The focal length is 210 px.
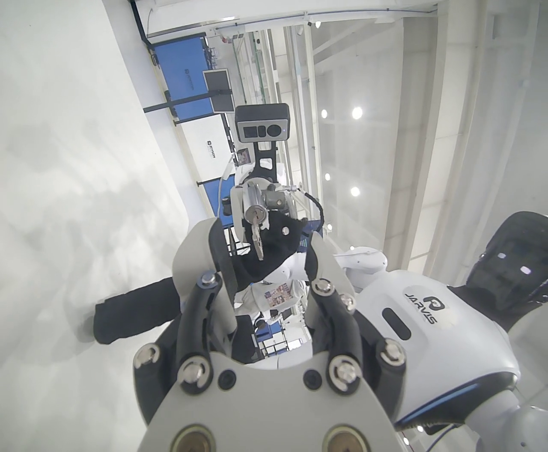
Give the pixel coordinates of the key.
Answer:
(257, 240)

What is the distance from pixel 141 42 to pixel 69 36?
437.8 centimetres

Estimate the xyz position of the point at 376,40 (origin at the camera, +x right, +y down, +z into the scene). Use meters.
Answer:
(2.013, -3.718, 3.610)

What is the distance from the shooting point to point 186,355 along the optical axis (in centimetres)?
6.6

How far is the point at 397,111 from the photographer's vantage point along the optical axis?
3.733m

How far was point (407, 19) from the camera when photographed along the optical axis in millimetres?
3246

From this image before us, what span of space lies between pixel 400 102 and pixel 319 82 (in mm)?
2042

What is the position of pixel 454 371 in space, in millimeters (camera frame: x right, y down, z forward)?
(293, 217, 299)

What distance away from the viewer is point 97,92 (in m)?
0.308

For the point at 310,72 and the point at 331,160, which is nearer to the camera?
the point at 310,72

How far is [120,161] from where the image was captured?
335 millimetres

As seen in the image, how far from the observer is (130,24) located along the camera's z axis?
8.924ft

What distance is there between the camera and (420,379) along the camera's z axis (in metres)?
0.314

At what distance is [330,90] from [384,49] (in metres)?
1.341

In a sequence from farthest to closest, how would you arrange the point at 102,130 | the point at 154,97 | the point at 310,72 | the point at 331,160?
1. the point at 331,160
2. the point at 310,72
3. the point at 154,97
4. the point at 102,130

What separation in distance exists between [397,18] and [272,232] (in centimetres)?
539.2

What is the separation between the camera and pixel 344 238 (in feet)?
19.630

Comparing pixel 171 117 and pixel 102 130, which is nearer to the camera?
pixel 102 130
